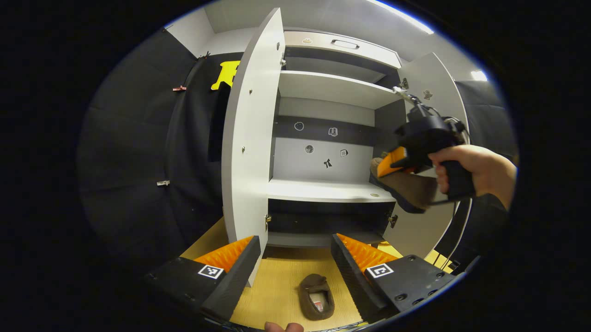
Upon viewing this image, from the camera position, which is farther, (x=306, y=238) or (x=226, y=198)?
(x=306, y=238)

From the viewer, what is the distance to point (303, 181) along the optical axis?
0.635 meters

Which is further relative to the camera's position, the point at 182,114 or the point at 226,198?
the point at 182,114

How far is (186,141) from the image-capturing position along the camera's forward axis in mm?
771

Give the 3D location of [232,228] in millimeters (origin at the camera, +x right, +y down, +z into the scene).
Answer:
(-91, 98, 181)

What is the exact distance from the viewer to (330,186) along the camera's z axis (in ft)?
1.867

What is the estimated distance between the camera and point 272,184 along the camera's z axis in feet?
1.744

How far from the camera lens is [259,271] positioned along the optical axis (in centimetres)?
39.8

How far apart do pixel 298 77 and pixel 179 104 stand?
84.8 cm

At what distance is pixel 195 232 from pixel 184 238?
115 millimetres

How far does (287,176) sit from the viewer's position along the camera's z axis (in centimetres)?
70.2

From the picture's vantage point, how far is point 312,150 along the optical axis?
0.686 metres

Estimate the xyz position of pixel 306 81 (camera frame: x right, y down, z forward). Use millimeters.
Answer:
(41, -367, 460)

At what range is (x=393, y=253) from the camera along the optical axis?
0.462 meters

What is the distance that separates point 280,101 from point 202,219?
3.249ft

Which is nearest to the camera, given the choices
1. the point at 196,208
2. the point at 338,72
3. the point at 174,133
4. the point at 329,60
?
the point at 329,60

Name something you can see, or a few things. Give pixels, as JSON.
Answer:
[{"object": "wooden floor", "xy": [277, 286]}]

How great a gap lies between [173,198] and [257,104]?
3.107 ft
